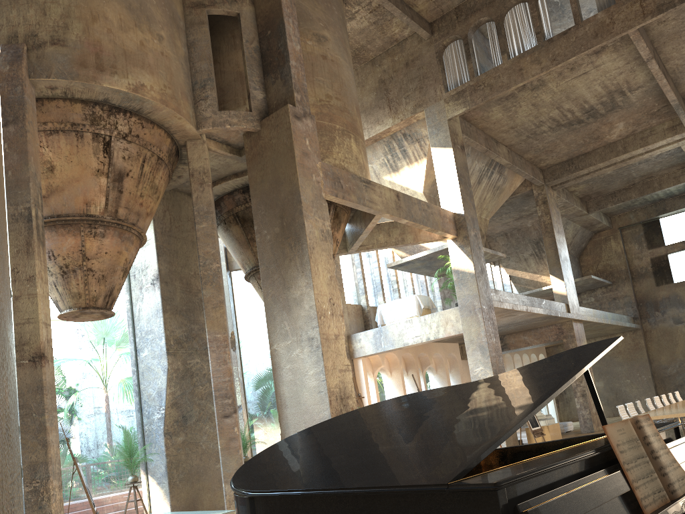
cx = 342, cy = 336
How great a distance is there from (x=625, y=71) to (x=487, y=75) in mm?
3828

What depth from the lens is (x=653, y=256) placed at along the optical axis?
89.4 ft

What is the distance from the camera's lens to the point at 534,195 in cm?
2119

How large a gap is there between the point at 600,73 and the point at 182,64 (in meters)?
11.2

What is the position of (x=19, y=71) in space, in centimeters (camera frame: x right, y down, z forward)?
(-406, -333, 740)

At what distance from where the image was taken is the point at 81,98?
26.5 feet

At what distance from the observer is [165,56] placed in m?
8.78

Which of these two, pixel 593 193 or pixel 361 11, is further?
pixel 593 193

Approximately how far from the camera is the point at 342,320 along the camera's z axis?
9.13 metres

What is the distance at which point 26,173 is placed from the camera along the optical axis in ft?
23.6

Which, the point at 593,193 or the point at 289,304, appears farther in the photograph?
the point at 593,193

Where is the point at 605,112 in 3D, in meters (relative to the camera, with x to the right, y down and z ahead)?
(7.74, -6.59, 17.33)

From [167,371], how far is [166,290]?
5.01ft

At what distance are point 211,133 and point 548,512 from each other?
9.62 meters

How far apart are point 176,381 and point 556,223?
15592 millimetres

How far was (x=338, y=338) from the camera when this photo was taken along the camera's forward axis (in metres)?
8.96

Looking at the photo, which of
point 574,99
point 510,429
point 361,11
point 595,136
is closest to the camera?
point 510,429

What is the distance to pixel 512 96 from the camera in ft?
51.3

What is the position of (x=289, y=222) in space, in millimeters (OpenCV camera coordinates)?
(-824, -1767, 9114)

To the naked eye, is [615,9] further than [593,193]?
No

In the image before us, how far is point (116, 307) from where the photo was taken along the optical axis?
47210 mm

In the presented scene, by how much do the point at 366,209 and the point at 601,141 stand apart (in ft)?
37.7

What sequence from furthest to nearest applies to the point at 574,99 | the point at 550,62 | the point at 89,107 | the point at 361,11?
1. the point at 574,99
2. the point at 361,11
3. the point at 550,62
4. the point at 89,107
